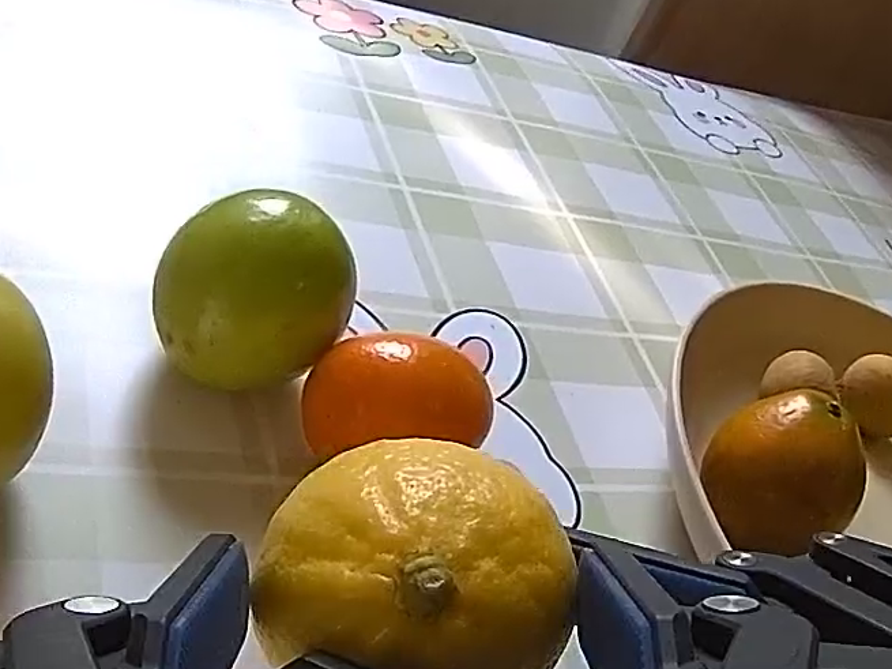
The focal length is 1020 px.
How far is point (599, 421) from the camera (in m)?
0.288
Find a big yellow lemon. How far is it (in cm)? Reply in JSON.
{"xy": [416, 571], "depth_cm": 13.9}
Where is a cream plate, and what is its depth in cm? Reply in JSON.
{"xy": [702, 353], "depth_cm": 29.0}
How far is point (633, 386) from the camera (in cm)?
30.6
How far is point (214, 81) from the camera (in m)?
0.346
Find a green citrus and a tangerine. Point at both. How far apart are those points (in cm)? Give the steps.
Green citrus: pixel (255, 292), depth ≈ 22.0 cm
Tangerine: pixel (398, 394), depth ≈ 21.9 cm
Offset across the image ≈ 3.8 cm
Depth offset = 22.0 − 21.9 = 0.1 cm
Distance = √(offset across the image² + depth offset²) = √(3.8² + 0.1²) = 3.8 cm
